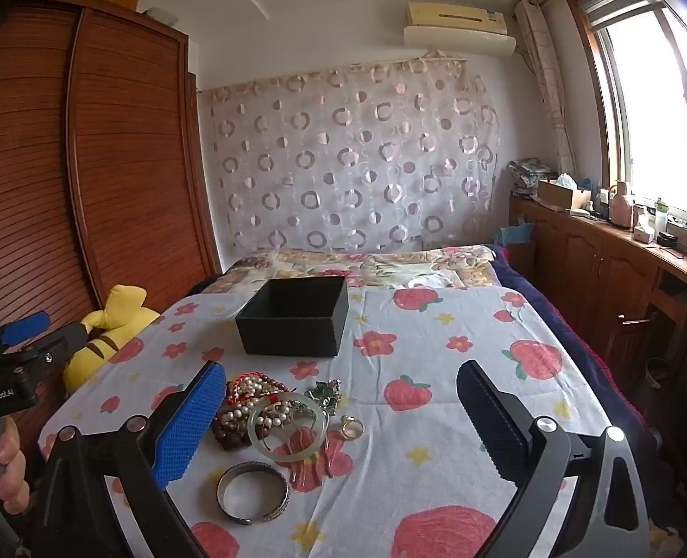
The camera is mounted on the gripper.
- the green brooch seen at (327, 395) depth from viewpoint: 28.1 cm
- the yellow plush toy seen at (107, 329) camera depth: 60.2 cm
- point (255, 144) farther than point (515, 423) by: 198.4 cm
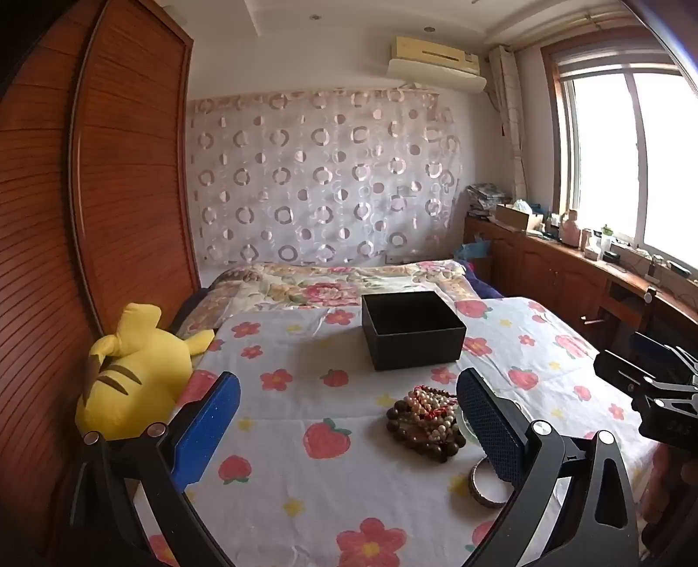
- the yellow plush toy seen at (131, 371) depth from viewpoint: 44.7 cm
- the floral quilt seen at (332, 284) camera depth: 137.7 cm
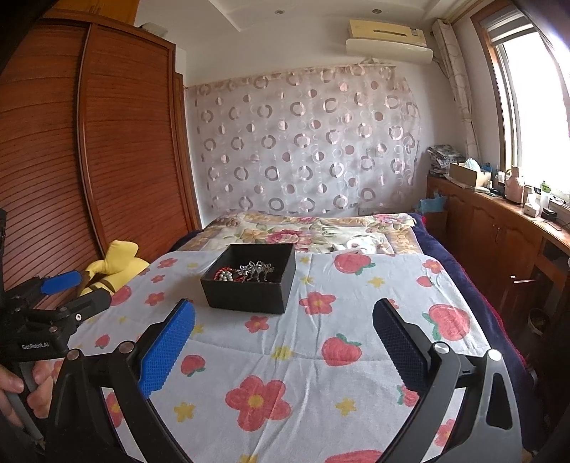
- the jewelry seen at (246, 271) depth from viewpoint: 37.1 cm
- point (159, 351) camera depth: 6.9 cm
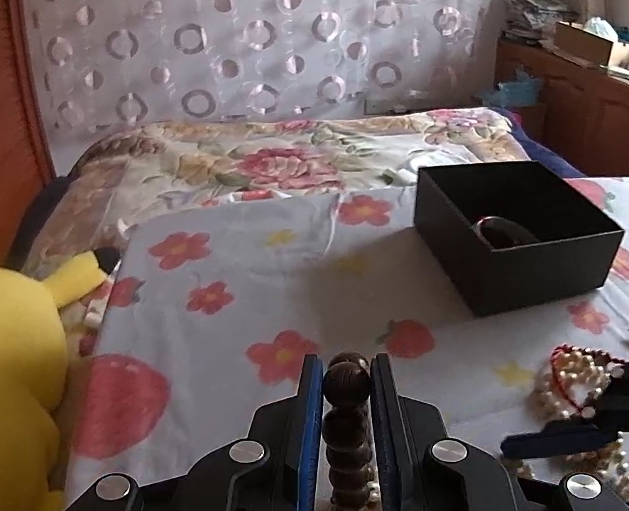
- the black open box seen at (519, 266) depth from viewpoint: 26.5 cm
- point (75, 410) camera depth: 49.0 cm
